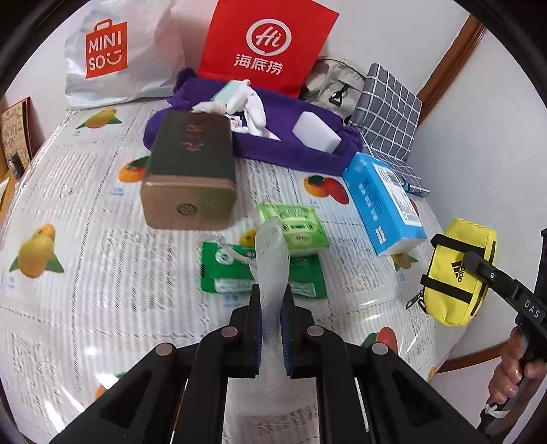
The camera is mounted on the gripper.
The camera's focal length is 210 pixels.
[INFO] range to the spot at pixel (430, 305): 16.5 cm
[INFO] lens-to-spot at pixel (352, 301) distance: 21.6 cm
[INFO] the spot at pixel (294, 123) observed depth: 38.0 cm
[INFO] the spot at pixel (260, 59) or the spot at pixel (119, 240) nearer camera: The spot at pixel (119, 240)
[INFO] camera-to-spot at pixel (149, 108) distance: 26.8 cm
